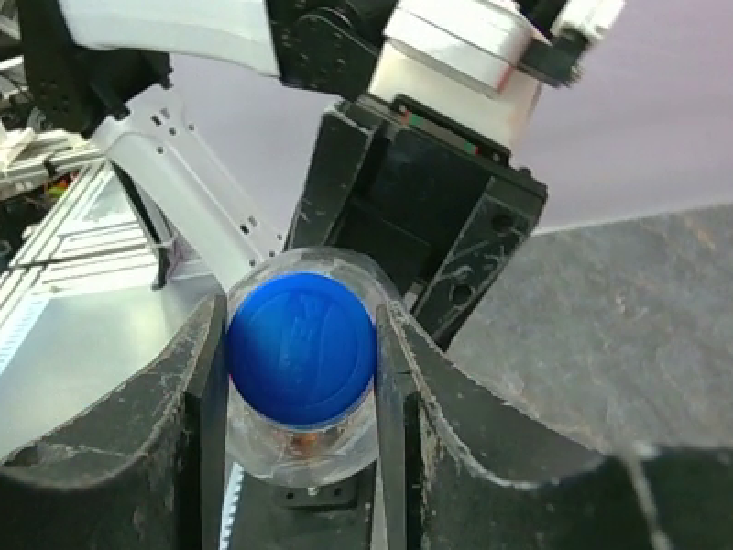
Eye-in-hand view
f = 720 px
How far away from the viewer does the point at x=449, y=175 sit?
It's about 27.1 centimeters away.
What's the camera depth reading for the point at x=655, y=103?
Roughly 78.5 centimeters.
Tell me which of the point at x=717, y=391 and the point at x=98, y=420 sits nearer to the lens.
The point at x=98, y=420 is nearer.
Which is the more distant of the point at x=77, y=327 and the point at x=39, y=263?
The point at x=39, y=263 is deeper.
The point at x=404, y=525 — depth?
It's about 11.7 centimeters away.
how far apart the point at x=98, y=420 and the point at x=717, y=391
My estimate is 59.5 centimeters.
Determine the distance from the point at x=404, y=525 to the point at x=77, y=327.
The distance is about 83.8 centimeters.
